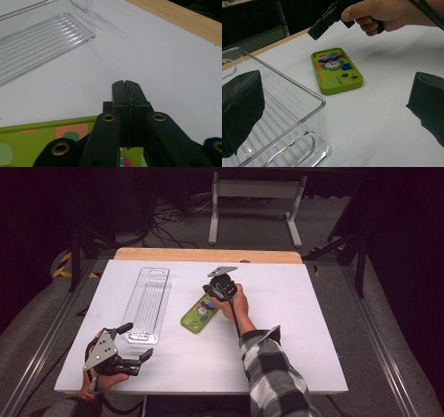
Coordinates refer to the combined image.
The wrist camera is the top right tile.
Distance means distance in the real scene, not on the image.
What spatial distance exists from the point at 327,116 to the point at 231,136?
16.7 cm

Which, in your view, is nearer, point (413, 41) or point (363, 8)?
point (363, 8)

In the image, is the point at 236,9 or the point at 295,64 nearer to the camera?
the point at 295,64

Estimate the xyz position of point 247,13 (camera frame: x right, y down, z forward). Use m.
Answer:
(-0.894, -0.733, 1.614)

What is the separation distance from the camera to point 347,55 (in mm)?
374

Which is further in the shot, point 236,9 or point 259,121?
point 236,9

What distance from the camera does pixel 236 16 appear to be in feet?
5.08

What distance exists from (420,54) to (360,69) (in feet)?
0.43

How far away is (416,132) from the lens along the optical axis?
189mm

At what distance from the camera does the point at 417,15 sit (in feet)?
0.91

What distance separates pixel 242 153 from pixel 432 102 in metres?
0.21

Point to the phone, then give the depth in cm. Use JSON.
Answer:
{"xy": [336, 71], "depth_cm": 30.2}

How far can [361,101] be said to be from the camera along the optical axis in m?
0.24

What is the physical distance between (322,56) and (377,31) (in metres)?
0.13

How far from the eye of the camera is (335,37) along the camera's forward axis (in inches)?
19.11

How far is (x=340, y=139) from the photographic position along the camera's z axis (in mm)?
191

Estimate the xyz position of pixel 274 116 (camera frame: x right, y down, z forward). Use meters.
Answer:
(-0.088, 0.050, 0.233)

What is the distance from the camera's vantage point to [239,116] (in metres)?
0.07
